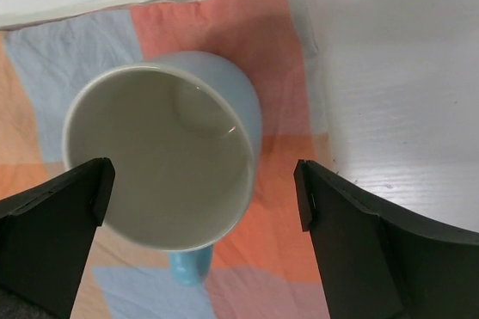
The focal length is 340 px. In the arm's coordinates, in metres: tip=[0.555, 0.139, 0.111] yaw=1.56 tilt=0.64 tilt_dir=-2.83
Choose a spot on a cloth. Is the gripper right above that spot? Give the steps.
Cloth: pixel (6, 87)
Going straight down, the gripper lands at: (234, 122)
Gap right in the picture ≈ -0.170 m
Gap up in the picture ≈ 0.018 m
Picture right, in the arm's axes = (cos(yaw), sin(yaw)) = (cos(1.56), sin(1.56)) = (0.011, 1.000)
Picture up, in the arm's axes = (-sin(yaw), cos(yaw)) = (-1.000, 0.011)
Move = gap right × picture right + gap up × picture up = -0.170 × (0.011, 1.000) + 0.018 × (-1.000, 0.011) = (-0.020, -0.170) m
Target = tip + move = (0.555, 0.139) + (-0.020, -0.170) = (0.535, -0.031) m
Length of the move = √((-0.020)² + (-0.170)²) = 0.171 m
Lined up (within 0.02 m)? 0.171 ≥ 0.02, so no
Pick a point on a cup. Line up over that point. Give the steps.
Cup: pixel (175, 119)
Going straight down, the gripper lands at: (234, 122)
Gap right in the picture ≈ -0.040 m
Gap up in the picture ≈ 0.001 m
Picture right, in the arm's axes = (cos(yaw), sin(yaw)) = (cos(1.56), sin(1.56)) = (0.011, 1.000)
Picture up, in the arm's axes = (-sin(yaw), cos(yaw)) = (-1.000, 0.011)
Move = gap right × picture right + gap up × picture up = -0.040 × (0.011, 1.000) + 0.001 × (-1.000, 0.011) = (-0.001, -0.040) m
Target = tip + move = (0.555, 0.139) + (-0.001, -0.040) = (0.554, 0.099) m
Length of the move = √((-0.001)² + (-0.040)²) = 0.040 m
Lined up already (within 0.02 m)? 0.040 ≥ 0.02, so no
